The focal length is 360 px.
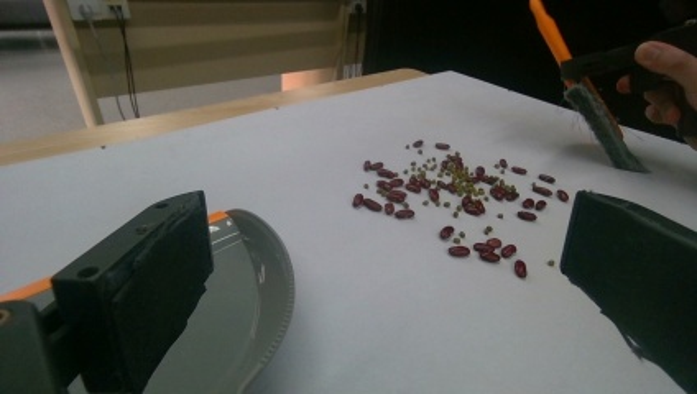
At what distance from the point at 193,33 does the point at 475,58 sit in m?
1.036

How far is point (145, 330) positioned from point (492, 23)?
1133 millimetres

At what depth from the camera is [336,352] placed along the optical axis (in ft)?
0.609

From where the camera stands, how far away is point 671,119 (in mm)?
367

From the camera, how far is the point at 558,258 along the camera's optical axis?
0.857ft

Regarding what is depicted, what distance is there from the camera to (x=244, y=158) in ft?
1.134

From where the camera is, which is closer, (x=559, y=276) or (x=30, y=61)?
(x=559, y=276)

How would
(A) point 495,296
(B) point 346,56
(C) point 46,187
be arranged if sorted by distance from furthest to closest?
(B) point 346,56, (C) point 46,187, (A) point 495,296

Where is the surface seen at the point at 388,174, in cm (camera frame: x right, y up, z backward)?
(4.0, 2.0, -33.7)

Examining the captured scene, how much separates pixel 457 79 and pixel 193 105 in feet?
3.956

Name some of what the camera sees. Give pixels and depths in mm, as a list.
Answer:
- brush (604, 122): 390 mm
- grey dustpan (247, 302): 200 mm

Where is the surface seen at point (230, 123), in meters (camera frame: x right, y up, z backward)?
(-0.133, 0.083, -0.408)

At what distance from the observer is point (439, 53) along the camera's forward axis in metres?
1.187

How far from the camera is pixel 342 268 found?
23.5 cm

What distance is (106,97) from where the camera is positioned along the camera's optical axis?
1.329m

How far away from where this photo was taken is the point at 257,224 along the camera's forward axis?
0.234m

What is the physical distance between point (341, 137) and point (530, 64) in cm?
74.5

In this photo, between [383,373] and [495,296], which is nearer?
[383,373]
